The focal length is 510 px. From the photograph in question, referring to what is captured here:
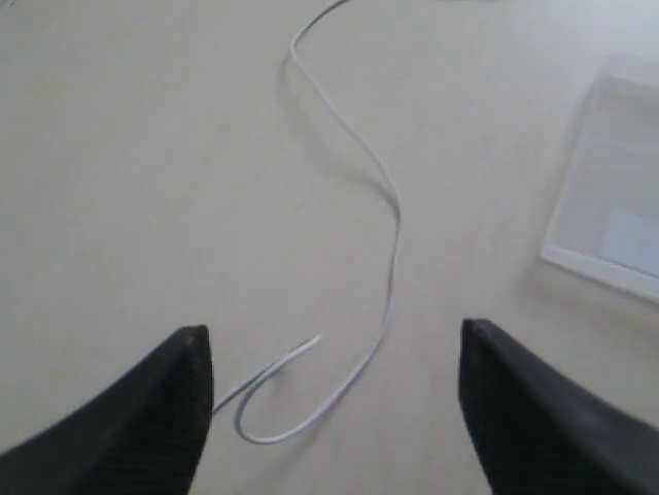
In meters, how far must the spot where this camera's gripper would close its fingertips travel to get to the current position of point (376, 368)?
0.104

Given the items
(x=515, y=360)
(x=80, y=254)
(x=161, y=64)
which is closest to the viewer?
(x=515, y=360)

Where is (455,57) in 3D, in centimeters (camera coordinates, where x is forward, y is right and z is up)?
(28.2, 7.1, 9.2)

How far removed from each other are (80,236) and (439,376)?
19.3 cm

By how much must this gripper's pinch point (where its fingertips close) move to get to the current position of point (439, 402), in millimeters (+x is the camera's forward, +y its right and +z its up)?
(88, 44, -41)

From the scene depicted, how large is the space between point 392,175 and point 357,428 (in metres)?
0.120

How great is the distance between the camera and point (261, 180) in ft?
0.875

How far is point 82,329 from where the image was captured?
246 millimetres

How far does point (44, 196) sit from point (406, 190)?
19.8 centimetres

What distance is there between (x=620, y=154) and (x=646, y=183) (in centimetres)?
1.8

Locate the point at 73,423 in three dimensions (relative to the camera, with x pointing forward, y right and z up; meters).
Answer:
(0.078, -0.039, -0.030)

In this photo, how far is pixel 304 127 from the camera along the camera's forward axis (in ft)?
0.909

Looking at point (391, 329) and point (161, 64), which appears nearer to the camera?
point (391, 329)

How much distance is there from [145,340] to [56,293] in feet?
0.189

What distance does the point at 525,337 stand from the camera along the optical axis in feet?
0.702

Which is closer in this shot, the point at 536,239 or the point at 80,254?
the point at 536,239

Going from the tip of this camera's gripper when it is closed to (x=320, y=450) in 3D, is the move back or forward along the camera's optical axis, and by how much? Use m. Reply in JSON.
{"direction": "forward", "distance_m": 0.088}

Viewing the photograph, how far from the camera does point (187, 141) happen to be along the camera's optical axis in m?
0.284

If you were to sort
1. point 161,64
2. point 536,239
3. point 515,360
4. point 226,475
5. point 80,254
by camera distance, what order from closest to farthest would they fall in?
point 515,360 → point 226,475 → point 536,239 → point 80,254 → point 161,64

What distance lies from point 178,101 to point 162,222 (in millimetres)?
78

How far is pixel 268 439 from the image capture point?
0.211 metres

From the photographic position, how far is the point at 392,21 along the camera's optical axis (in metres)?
0.300

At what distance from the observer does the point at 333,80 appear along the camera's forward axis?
288mm

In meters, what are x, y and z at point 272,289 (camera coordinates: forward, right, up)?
(0.240, -0.026, -0.031)

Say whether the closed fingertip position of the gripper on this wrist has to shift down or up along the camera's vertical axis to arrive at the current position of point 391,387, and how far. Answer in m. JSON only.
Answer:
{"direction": "down", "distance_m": 0.036}

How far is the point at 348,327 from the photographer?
0.227 metres

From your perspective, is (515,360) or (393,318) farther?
(393,318)
